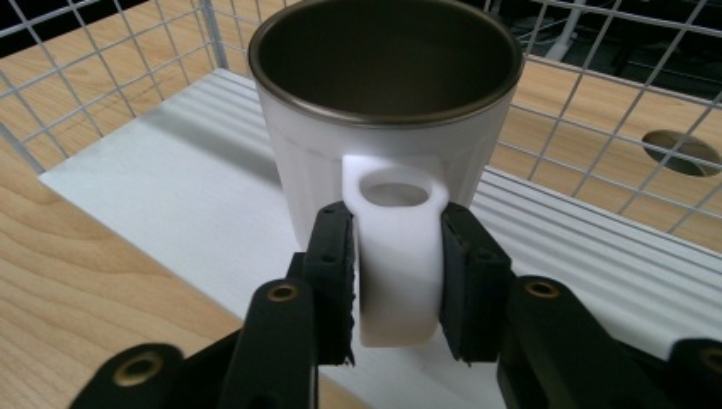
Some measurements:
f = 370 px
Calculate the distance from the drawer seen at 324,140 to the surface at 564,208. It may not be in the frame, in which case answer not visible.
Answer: not visible
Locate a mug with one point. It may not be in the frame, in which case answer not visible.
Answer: 387,128
